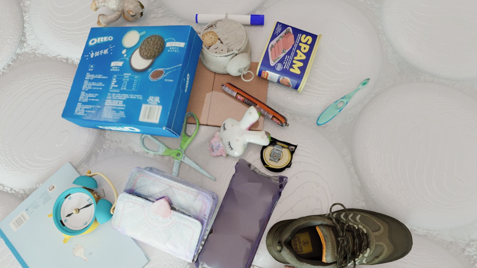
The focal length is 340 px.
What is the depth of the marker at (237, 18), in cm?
71.0
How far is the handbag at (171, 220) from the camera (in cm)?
59.6
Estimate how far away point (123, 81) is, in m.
0.612
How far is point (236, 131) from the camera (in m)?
0.608
